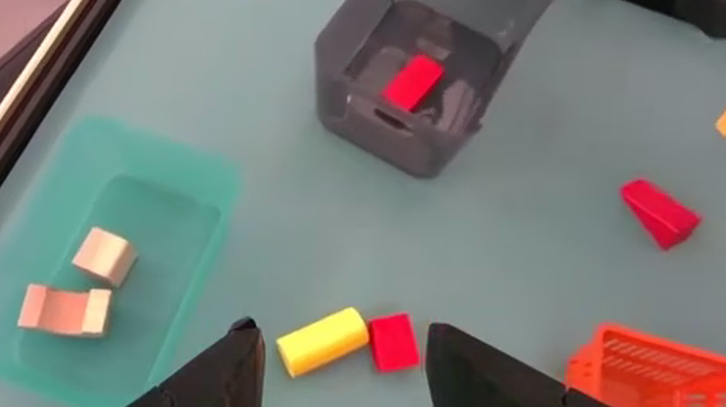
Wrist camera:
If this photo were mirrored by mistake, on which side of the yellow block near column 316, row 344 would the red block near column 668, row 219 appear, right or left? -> left
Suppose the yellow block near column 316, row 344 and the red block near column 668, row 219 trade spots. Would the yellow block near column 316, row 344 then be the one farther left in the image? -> no
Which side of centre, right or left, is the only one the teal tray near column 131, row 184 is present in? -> left
